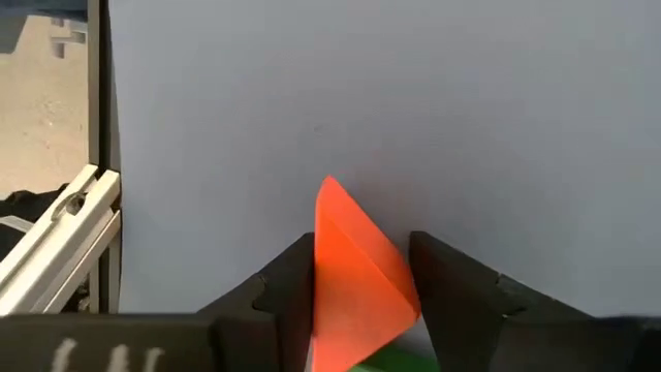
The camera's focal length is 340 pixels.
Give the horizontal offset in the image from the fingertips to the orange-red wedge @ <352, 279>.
Left by 0.5 centimeters.
